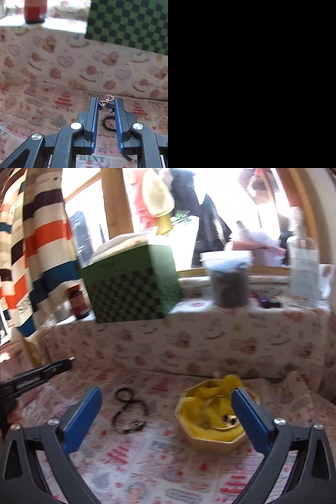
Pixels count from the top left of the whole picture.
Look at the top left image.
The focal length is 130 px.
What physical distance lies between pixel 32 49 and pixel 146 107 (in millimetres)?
301

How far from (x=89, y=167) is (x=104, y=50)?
0.213 metres

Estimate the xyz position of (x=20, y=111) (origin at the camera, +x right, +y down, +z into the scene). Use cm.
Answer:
(-13.3, 5.9, 24.5)

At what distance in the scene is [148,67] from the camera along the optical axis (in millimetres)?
261

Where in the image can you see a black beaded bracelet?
[109,123]

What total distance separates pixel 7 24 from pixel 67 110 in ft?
0.764

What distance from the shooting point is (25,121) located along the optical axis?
23.0 centimetres

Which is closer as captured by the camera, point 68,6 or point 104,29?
point 104,29

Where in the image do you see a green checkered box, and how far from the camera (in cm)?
[137,11], 16.9 cm

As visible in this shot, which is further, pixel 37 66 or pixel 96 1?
pixel 37 66

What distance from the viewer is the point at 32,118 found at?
23.7 cm

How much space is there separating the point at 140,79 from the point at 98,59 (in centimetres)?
11.3

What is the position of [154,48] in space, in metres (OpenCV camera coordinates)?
(0.131, -0.064, 0.209)

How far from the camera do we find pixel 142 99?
315mm

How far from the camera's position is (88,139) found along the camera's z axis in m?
0.076

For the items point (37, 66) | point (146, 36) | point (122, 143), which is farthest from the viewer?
point (37, 66)

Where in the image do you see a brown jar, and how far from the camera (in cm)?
[36, 1], 21.7 cm

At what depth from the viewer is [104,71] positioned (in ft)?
0.922

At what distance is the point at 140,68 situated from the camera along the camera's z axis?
0.265 meters

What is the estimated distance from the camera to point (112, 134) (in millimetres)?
229
